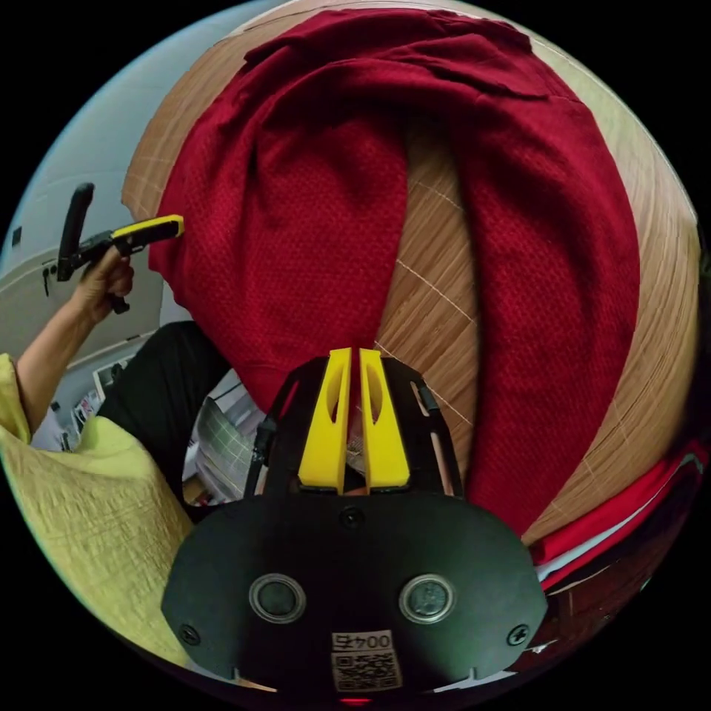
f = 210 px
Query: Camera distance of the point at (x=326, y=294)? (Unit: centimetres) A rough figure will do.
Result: 17
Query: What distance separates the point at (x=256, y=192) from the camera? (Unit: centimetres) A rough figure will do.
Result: 15
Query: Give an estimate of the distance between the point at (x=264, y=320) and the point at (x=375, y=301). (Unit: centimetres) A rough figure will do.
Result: 11
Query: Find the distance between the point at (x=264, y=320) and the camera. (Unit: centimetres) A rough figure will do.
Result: 20
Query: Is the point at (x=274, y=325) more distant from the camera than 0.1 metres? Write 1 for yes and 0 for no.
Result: 1
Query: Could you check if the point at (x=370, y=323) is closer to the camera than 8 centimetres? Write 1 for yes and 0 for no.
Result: 0
